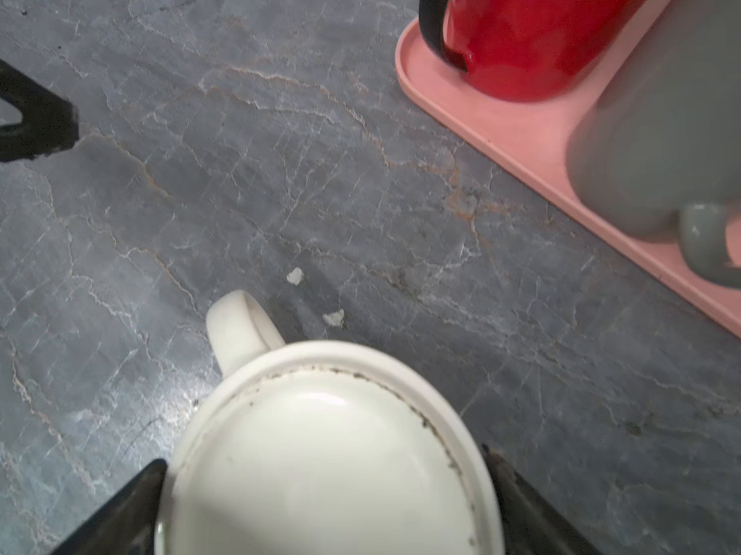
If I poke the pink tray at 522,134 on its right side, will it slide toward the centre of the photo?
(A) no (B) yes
(B) yes
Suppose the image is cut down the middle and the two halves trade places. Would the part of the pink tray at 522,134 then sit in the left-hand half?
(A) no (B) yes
(B) yes
